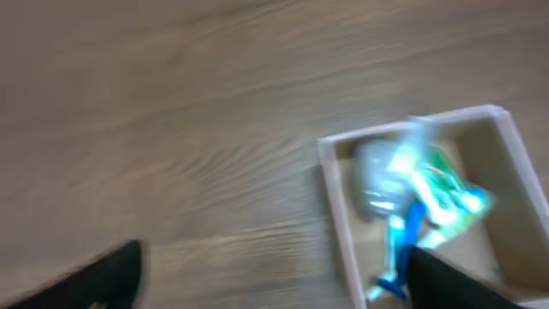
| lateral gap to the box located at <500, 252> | right by 0.266 metres |
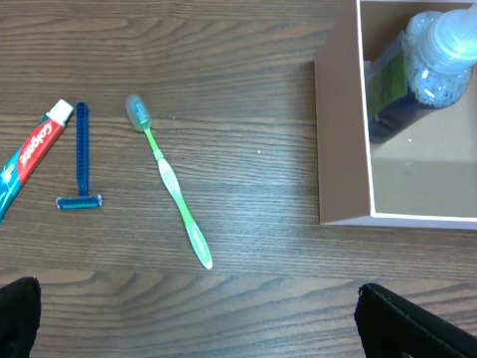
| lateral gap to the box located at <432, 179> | right by 0.240 metres |
